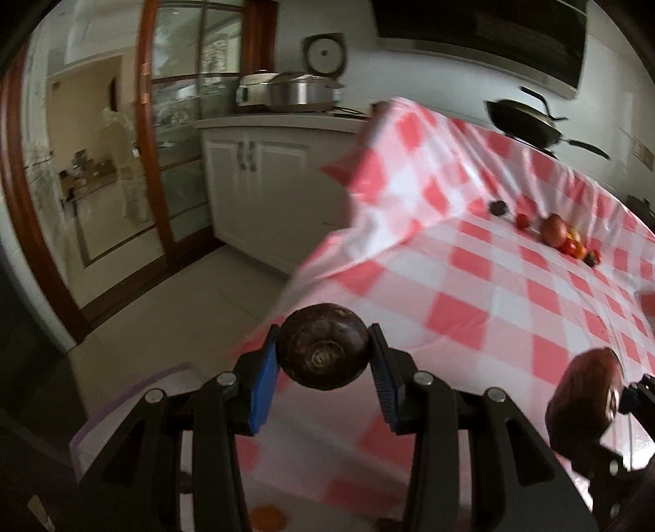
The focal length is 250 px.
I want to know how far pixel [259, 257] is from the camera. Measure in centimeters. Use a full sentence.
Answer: Looking through the camera, pixel [259, 257] is about 124.2 cm away.
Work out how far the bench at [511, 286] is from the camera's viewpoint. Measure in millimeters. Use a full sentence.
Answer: The distance from the camera to the bench at [511, 286] is 245 mm.
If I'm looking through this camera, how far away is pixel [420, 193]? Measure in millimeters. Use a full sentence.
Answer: Pixel [420, 193] is at a depth of 326 mm.
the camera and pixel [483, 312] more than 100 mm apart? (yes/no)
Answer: Yes.
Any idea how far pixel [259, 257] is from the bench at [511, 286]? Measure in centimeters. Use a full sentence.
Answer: The real-world distance between pixel [259, 257] and the bench at [511, 286] is approximately 114.8 cm.
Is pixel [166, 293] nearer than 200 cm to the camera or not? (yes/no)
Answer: Yes.
